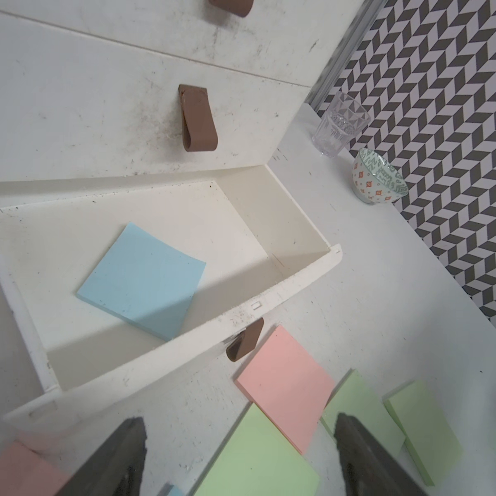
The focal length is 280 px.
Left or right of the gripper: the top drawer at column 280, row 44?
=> right
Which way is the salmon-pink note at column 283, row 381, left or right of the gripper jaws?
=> right
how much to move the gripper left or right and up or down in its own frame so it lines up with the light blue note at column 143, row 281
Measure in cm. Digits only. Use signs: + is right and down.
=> (-7.3, 3.0)
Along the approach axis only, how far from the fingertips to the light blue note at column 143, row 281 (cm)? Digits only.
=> 14.2
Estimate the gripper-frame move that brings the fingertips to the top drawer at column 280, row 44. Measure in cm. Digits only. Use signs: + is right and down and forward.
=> (3.4, -12.8, 16.4)
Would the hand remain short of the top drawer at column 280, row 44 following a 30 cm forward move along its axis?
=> No
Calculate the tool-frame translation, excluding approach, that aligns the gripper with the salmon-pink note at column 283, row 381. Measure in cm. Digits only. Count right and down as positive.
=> (4.9, 11.3)
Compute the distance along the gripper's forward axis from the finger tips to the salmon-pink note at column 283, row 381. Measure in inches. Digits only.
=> 4.7
